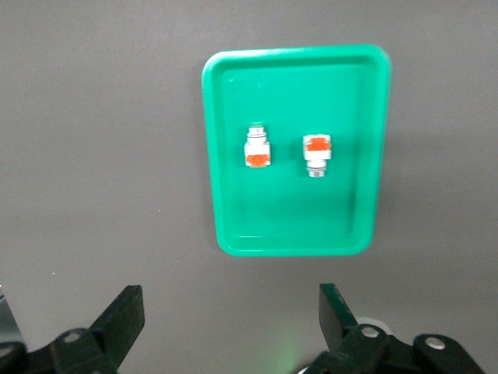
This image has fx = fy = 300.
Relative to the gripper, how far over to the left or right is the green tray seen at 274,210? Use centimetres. 5.0 cm right
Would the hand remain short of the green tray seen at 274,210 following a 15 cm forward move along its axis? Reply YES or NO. YES
